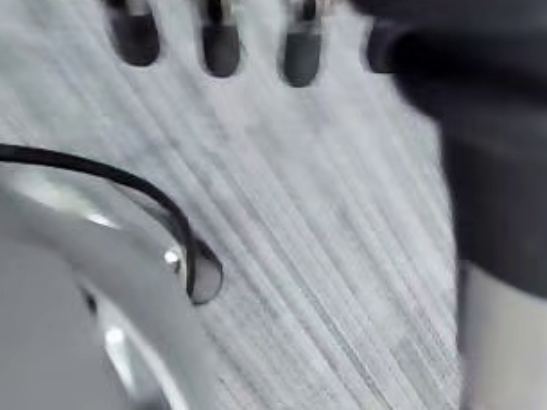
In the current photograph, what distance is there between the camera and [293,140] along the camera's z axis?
639mm

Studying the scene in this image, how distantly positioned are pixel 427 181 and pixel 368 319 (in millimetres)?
202

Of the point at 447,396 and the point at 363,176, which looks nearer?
the point at 363,176

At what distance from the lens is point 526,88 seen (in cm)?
7.1

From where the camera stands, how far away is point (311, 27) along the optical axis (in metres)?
0.162

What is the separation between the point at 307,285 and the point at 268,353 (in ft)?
0.307

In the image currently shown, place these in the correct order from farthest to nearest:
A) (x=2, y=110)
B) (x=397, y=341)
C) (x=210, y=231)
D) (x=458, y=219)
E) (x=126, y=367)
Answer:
(x=397, y=341) > (x=210, y=231) > (x=2, y=110) > (x=126, y=367) > (x=458, y=219)

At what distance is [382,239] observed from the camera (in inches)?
28.29

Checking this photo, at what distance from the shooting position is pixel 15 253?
141 millimetres

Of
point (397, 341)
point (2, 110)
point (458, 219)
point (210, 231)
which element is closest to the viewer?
point (458, 219)

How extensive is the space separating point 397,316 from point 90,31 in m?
0.525

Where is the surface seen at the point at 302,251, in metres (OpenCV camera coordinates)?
(0.034, 0.056, 0.669)

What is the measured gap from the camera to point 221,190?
0.611 m

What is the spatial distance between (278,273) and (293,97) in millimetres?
211

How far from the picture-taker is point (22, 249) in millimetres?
145

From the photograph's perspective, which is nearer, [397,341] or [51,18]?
[51,18]

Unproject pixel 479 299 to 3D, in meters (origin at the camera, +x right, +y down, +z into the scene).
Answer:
(0.039, 0.018, 0.104)

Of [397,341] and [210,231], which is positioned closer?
[210,231]

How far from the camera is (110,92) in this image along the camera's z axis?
541 millimetres

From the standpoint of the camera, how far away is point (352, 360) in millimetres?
729

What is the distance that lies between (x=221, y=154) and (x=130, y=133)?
4.03 inches

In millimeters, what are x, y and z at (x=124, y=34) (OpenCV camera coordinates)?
(-46, -52, 164)

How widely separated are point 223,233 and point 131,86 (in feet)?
0.625
